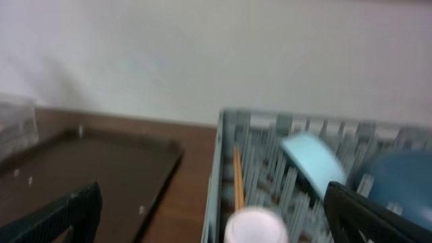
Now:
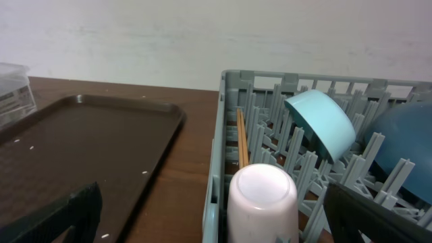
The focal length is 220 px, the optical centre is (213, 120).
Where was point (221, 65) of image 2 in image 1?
[220, 99]
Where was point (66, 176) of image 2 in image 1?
hidden
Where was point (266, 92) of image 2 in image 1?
[261, 131]
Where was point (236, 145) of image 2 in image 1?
[232, 185]
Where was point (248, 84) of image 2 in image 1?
[244, 124]
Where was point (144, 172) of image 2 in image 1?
[141, 207]
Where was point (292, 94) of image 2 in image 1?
[287, 133]
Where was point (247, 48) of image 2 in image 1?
[244, 88]
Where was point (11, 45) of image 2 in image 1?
[21, 77]
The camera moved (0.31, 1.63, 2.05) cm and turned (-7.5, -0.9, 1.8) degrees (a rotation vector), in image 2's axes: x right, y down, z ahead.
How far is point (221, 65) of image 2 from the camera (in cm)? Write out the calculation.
Same point in image 1: (220, 99)
Lens distortion: small
Without the rotation = (220, 99) rotated by (7.5, 0.9, -1.8) degrees = (223, 69)
Disparity in y = 69 - 65 = 4 px, too small to triangulate
Depth by eye ≈ 58.1 cm
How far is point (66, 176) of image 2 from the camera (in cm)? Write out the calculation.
Same point in image 1: hidden, so can't triangulate
Depth by eye ≈ 31.8 cm
